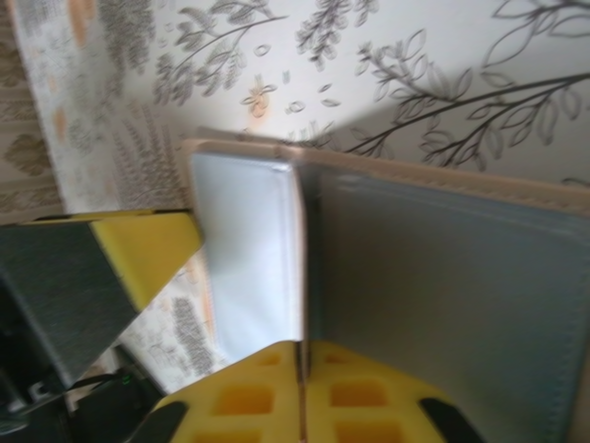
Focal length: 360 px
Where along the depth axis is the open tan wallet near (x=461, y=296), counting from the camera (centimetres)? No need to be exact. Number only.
8
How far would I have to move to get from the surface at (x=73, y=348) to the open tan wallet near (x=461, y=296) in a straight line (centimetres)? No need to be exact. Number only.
12
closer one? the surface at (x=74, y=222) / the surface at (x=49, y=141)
surface at (x=74, y=222)
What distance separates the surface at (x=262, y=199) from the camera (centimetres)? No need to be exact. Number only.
12
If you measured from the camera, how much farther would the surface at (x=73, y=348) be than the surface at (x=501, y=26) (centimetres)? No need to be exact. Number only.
6
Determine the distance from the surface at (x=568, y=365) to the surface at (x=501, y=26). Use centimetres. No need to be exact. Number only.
6
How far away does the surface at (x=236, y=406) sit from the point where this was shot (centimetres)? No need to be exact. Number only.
7
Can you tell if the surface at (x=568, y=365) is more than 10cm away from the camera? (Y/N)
N.
